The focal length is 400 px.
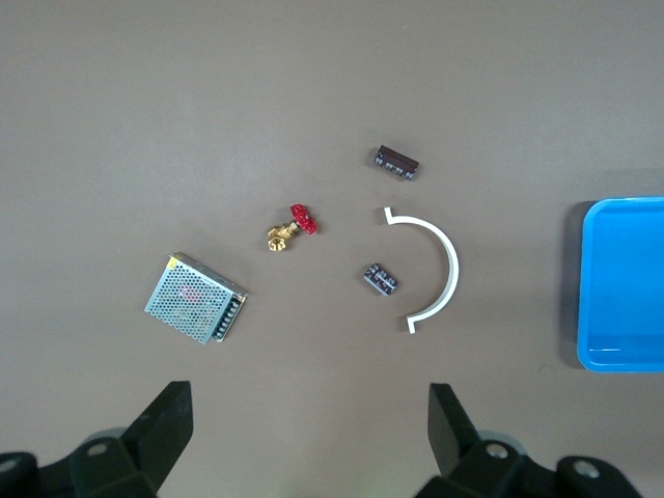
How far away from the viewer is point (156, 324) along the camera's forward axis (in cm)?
66.0

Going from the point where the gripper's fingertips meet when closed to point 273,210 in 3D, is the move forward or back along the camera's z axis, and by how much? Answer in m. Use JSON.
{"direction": "forward", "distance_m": 0.463}

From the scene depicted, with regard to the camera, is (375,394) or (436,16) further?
(375,394)

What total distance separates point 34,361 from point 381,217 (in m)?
0.63

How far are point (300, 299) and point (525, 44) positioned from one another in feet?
1.67

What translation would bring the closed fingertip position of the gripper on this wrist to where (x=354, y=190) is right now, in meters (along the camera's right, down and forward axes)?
(0.040, -0.159, 0.454)

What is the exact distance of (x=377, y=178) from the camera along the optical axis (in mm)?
615

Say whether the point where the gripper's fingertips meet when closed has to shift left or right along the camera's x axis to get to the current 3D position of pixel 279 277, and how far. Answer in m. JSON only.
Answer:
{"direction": "left", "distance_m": 0.078}

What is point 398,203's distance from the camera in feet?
2.03

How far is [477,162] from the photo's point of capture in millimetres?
606

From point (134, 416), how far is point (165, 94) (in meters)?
0.53

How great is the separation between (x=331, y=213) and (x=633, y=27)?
50.8 cm

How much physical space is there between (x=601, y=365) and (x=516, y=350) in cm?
12.1

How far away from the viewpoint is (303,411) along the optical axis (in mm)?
670

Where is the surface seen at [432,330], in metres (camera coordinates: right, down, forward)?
(0.155, 0.123, 0.643)

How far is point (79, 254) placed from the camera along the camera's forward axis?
0.65 m

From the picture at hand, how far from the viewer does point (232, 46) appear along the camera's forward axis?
0.60m

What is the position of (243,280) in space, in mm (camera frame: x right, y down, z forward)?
(-147, 44, 645)

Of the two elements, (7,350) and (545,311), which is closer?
(545,311)

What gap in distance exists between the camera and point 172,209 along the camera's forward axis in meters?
0.63

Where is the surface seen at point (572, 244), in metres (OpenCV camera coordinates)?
(0.365, -0.014, 0.616)

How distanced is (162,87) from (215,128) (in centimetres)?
10.1

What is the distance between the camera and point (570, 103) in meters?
0.59

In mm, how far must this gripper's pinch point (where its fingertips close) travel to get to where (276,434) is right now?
575
